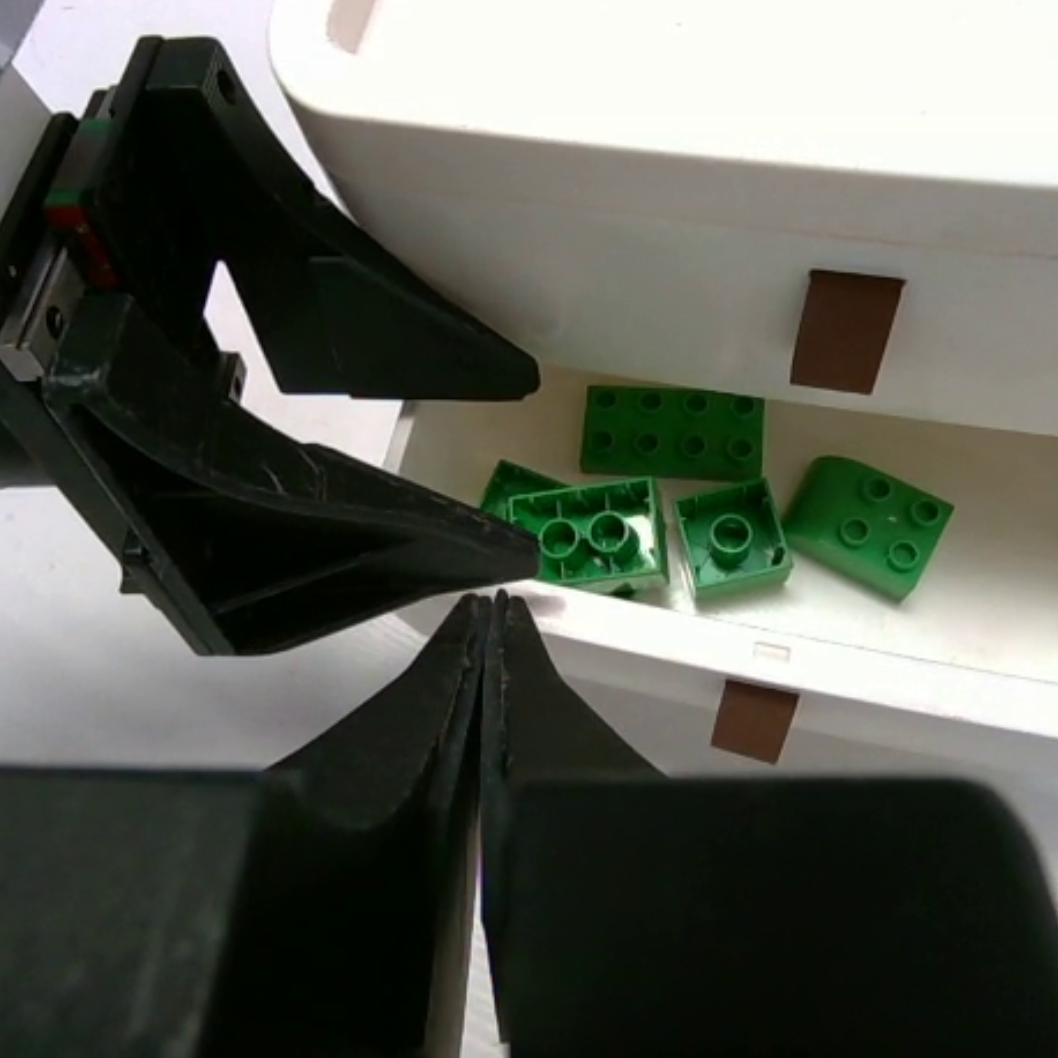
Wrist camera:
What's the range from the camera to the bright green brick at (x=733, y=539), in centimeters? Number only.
30.0
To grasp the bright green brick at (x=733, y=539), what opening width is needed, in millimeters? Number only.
31
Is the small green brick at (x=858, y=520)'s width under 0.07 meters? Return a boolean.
True
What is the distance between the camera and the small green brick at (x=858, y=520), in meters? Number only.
0.290
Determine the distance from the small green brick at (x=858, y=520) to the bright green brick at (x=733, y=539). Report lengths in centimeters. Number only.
4.0
